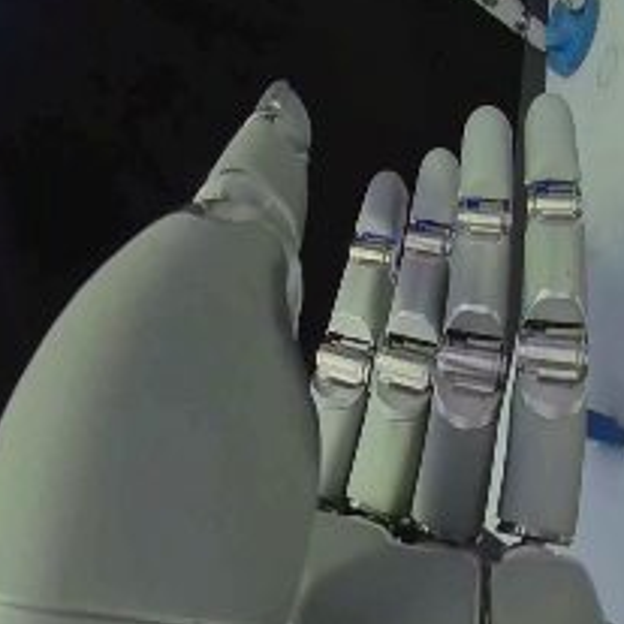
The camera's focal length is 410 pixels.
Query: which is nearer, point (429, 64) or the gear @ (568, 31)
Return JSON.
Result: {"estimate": "gear @ (568, 31)"}
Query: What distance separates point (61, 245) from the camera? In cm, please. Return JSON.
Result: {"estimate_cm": 66.0}
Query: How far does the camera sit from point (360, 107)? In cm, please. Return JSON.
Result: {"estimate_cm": 67.1}
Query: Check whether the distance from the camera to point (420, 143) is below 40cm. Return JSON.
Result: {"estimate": false}
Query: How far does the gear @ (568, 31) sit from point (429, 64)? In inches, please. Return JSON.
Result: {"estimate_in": 18.3}
